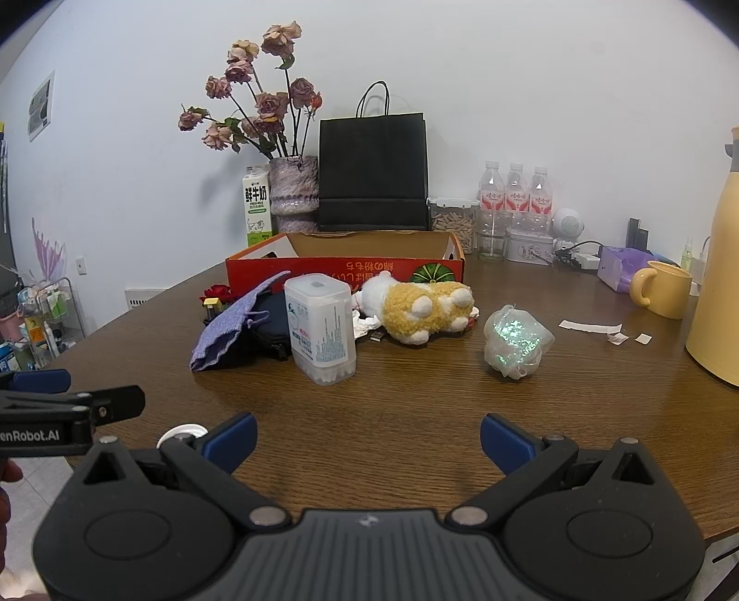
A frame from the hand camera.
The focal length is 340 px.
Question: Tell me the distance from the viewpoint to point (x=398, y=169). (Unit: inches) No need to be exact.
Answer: 28 in, roughly.

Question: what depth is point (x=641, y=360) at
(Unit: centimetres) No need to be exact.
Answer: It's about 31 cm away.

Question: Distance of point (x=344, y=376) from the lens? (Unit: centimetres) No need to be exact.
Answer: 31 cm or so.

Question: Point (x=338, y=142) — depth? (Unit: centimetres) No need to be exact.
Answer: It's 72 cm away.

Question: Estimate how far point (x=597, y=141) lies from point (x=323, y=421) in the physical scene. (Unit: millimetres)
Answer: About 923 mm apart.

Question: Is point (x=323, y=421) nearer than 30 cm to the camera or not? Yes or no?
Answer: yes

